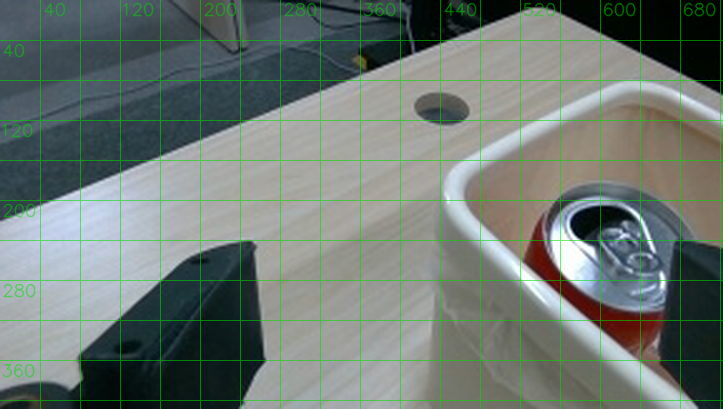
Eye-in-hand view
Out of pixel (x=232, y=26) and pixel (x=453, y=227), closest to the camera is pixel (x=453, y=227).
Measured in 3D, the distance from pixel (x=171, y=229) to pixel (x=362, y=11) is 1.781m.
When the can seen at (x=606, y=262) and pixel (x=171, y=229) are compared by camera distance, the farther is pixel (x=171, y=229).
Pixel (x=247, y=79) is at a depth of 1.696m.
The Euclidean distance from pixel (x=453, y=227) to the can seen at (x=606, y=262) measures 0.052m.
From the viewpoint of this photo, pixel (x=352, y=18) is 1.974m away.
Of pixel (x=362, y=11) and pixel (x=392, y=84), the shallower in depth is pixel (x=392, y=84).
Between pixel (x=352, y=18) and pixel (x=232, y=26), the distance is 0.440m.
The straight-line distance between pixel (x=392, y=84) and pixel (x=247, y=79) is 1.257m.
